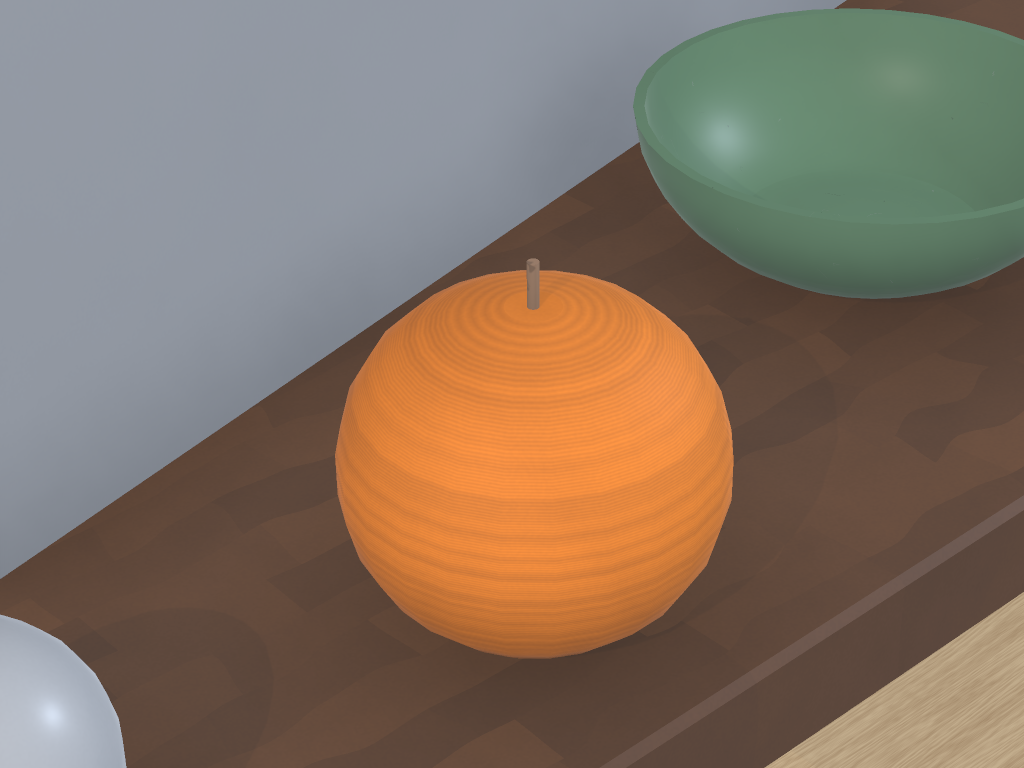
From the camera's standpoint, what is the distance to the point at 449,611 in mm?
460

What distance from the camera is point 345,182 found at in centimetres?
57.1

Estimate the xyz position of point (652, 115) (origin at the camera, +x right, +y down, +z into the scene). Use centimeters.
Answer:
(3.7, -7.1, 62.5)

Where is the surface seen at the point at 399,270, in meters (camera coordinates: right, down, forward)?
(-0.029, -0.029, 0.602)

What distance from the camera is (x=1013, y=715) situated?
1.758m

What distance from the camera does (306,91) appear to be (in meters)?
0.547

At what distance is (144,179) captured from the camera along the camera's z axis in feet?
1.675

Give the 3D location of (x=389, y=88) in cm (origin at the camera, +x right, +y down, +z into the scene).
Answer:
(-3.0, -7.2, 57.3)

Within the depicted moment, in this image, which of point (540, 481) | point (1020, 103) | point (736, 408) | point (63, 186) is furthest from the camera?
point (1020, 103)

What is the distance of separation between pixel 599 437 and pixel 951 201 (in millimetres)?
229

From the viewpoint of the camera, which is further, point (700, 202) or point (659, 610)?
point (700, 202)

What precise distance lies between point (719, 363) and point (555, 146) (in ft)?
0.311

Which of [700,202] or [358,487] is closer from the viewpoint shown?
[358,487]

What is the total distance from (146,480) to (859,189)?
221 mm

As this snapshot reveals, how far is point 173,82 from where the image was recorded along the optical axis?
1.667ft

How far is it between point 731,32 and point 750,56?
0.010 meters

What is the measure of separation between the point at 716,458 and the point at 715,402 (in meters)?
0.012

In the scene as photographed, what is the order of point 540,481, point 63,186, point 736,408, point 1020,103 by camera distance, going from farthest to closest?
point 1020,103 → point 736,408 → point 63,186 → point 540,481

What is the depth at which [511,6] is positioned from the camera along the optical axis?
605mm

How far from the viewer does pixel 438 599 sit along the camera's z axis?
45.9 cm

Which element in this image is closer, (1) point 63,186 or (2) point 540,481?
(2) point 540,481

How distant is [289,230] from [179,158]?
0.156 ft

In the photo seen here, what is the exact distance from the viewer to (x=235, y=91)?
0.526m
